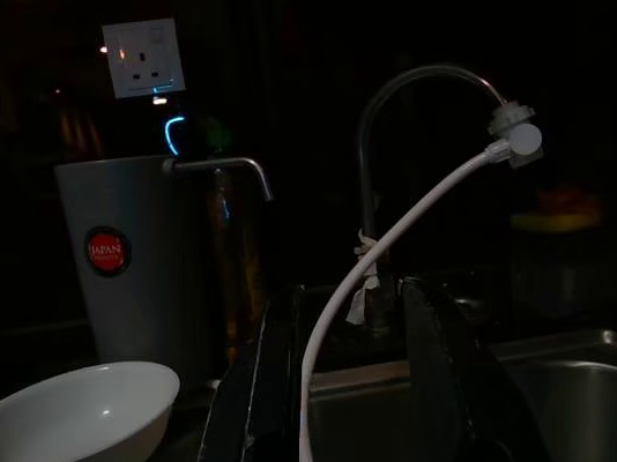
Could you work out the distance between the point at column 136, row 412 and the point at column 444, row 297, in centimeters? 39.1 centimeters.
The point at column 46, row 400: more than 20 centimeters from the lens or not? Yes.
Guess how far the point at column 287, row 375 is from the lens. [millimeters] 74 millimeters.
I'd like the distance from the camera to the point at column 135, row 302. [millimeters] 458 millimeters.
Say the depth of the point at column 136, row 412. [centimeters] 41.1 centimeters.
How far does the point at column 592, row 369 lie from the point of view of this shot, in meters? 0.497 meters.
